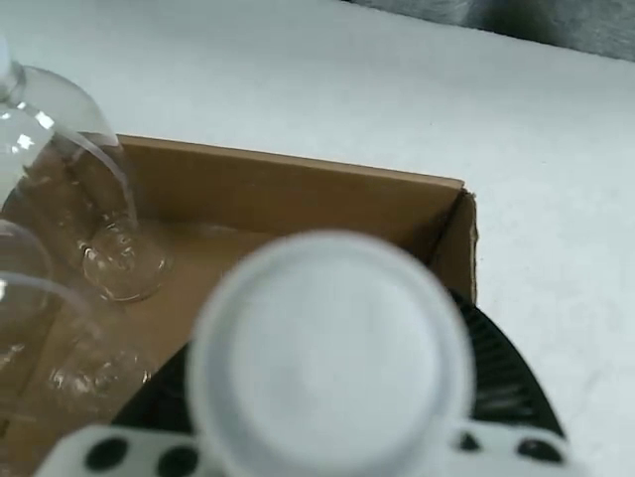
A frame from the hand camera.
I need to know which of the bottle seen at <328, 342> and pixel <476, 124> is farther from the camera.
pixel <476, 124>

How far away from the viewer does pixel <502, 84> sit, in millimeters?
254

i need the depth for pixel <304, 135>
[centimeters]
23.3

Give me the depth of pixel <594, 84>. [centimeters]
25.8

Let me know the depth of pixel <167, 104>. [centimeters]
24.7

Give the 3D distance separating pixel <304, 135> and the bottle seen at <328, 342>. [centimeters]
15.5

